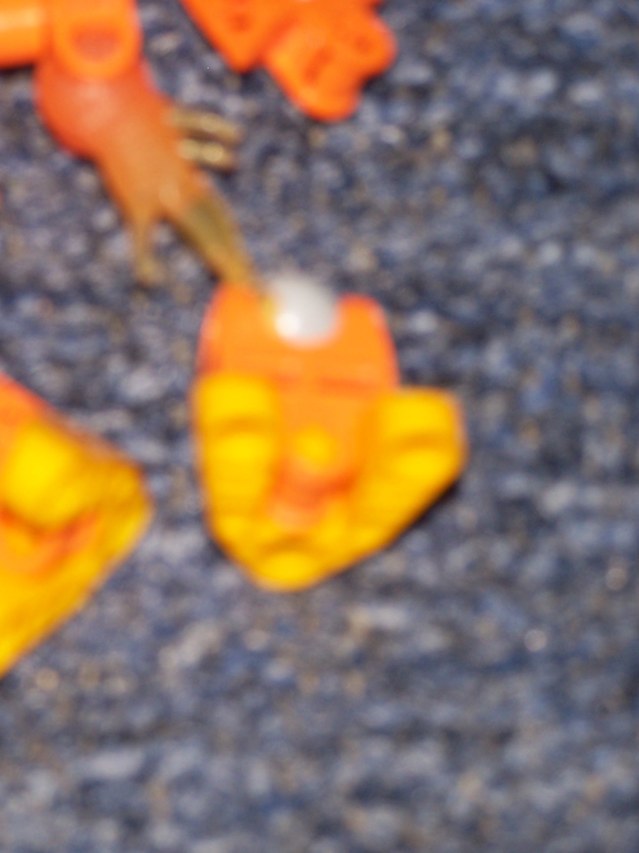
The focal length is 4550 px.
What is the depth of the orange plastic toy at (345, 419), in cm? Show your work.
Edge pixels: (345, 295), (345, 569)
True size ≈ 2.7 cm
Size in the image = 569 - 295 = 274 px
Depth = focal length · true size / size in the image = 4550 · 2.7 / 274 = 44.8 cm
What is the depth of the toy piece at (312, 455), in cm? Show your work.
Edge pixels: (341, 298), (339, 571)
True size ≈ 2.7 cm
Size in the image = √((341 - 339)² + (571 - 298)²) = 273 px
Depth = focal length · true size / size in the image = 4550 · 2.7 / 273 = 45.0 cm
